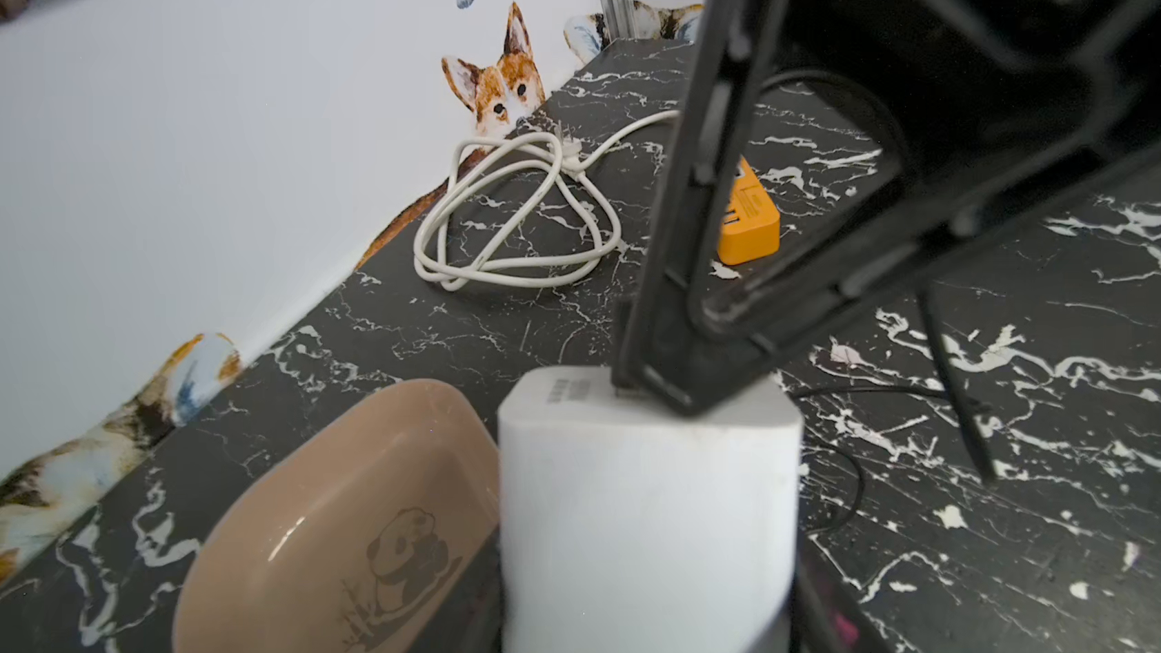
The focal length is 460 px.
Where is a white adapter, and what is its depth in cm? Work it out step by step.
Position in the image: (646, 500)
Opposite edges: (501, 535), (796, 535)
Apparent size = 796 - 501 = 295 px
Real size ≈ 4.7 cm
Distance from the camera = focal length × real size / apparent size = 460 × 4.7 / 295 = 7.3 cm
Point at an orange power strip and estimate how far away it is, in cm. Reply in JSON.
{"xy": [752, 224], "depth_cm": 35.6}
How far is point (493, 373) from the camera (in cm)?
35.1
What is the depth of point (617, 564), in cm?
7.1
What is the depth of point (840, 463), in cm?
26.3
